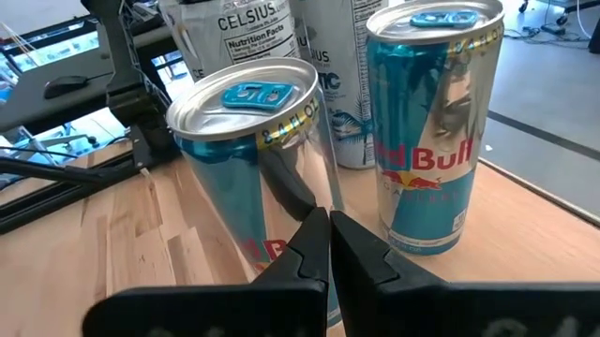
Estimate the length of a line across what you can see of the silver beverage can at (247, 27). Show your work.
Real size ≈ 5.4 cm
Endpoints: (190, 38), (293, 19)
Apparent size = √((293 - 190)² + (38 - 19)²) = 105 px
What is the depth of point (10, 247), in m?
0.508
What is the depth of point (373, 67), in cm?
12.6
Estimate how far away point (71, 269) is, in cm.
44.3
